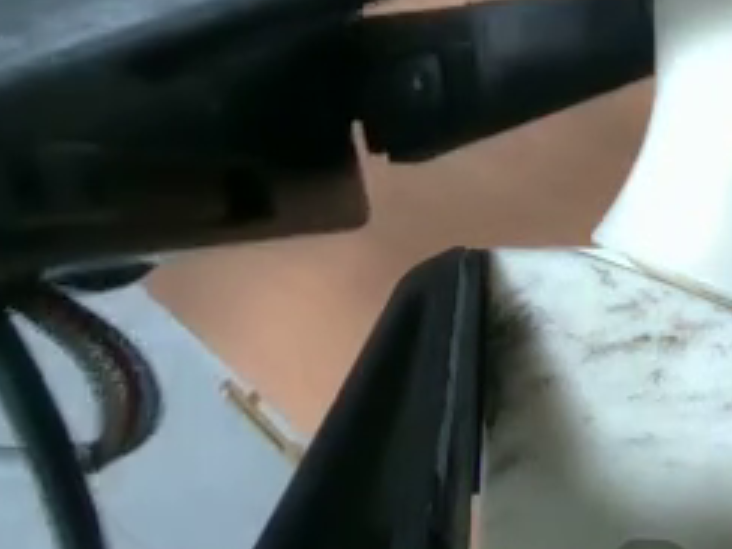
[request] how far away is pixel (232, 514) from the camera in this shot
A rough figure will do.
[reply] 1.34 metres
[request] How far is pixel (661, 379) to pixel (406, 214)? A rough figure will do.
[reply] 0.52 metres
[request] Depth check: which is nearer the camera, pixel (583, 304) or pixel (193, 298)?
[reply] pixel (583, 304)
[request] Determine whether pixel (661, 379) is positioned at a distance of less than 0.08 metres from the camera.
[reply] no
